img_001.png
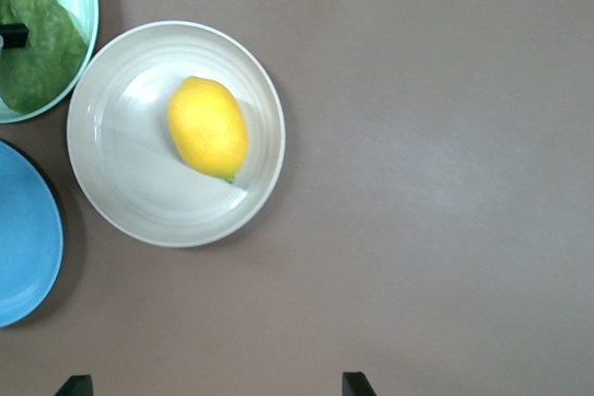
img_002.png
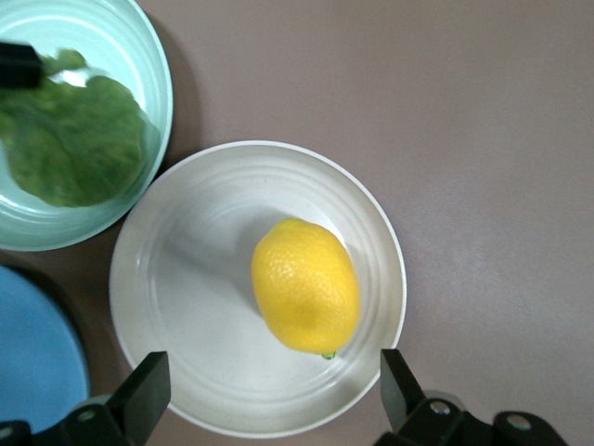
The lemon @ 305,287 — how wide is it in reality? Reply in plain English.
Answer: That'd be about 6 centimetres.
